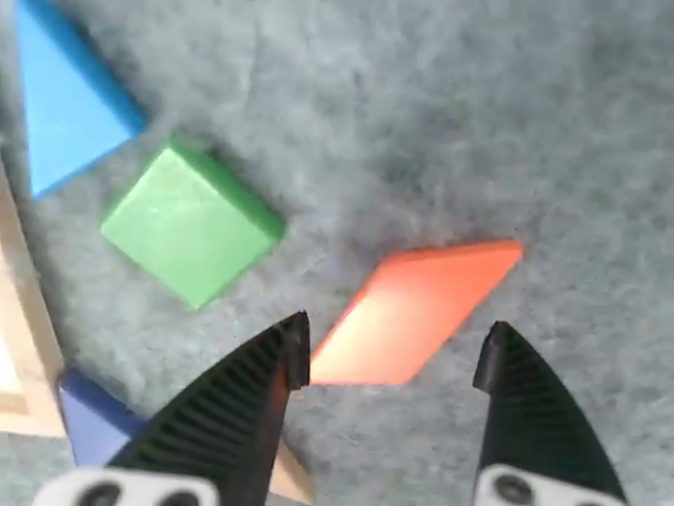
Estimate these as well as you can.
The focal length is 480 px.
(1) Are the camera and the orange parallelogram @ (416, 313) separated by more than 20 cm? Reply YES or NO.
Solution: NO
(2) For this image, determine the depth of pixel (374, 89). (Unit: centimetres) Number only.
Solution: 10.3
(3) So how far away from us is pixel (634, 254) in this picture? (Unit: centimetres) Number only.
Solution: 11.8
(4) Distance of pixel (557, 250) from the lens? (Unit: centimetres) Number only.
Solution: 11.9
